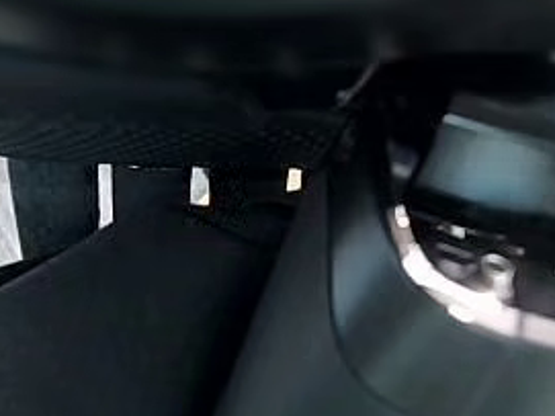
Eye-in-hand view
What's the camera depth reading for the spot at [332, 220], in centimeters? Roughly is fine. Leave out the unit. 8
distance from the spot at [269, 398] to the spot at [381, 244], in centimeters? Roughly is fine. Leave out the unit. 3
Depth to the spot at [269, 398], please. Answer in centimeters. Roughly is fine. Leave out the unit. 8
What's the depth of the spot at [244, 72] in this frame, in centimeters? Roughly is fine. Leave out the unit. 7
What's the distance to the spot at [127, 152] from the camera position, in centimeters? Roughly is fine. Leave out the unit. 9
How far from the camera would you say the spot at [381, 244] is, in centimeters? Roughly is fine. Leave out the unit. 7
